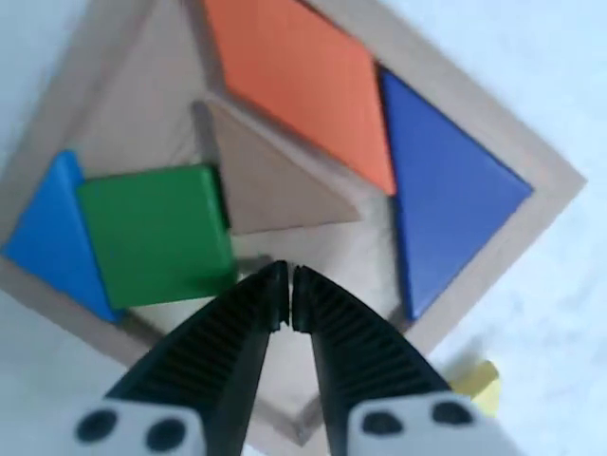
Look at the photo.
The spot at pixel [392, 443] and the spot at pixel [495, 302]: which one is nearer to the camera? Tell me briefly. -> Looks like the spot at pixel [392, 443].
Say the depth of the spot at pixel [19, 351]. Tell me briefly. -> That's 5.3 inches.
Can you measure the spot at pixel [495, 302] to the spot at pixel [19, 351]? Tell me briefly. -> Just about 5.8 inches.
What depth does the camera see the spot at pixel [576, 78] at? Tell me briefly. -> About 4.4 inches from the camera.
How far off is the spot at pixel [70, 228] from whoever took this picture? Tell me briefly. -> Maybe 4.7 inches.
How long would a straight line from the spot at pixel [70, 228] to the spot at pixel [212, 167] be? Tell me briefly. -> Straight line: 1.7 inches.
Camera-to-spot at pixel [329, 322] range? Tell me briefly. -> I'd say 4.0 inches.
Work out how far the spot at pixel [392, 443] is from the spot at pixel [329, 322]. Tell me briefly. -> 1.5 inches
